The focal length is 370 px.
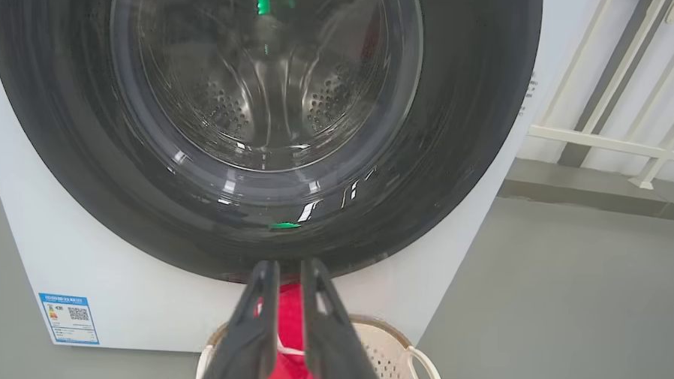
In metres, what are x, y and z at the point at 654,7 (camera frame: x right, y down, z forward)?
(0.978, -0.564, 1.227)

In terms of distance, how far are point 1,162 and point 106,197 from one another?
13.0cm

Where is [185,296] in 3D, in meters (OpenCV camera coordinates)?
(-0.209, 0.150, 0.479)

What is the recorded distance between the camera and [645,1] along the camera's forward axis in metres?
1.306

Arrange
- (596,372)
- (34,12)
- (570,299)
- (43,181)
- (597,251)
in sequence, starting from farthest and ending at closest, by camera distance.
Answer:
1. (597,251)
2. (570,299)
3. (596,372)
4. (43,181)
5. (34,12)

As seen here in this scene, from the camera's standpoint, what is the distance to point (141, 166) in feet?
1.200

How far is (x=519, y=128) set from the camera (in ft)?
1.427

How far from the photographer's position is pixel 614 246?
1218 millimetres

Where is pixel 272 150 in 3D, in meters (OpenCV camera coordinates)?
(-0.077, -0.046, 0.436)

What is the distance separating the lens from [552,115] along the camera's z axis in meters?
1.484

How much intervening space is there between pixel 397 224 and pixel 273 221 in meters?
0.141

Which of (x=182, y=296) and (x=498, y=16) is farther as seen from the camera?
(x=182, y=296)

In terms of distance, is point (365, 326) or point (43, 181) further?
point (365, 326)

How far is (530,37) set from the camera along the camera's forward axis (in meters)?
0.339

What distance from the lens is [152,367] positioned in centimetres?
52.6

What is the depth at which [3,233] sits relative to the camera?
2.249ft

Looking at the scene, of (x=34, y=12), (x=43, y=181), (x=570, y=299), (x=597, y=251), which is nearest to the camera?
(x=34, y=12)

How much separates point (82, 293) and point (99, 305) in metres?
0.029

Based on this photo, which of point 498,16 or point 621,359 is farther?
point 621,359

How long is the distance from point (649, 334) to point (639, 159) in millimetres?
1037

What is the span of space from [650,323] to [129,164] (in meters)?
1.155

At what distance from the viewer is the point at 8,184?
363 millimetres

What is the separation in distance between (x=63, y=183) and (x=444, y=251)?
0.466 meters
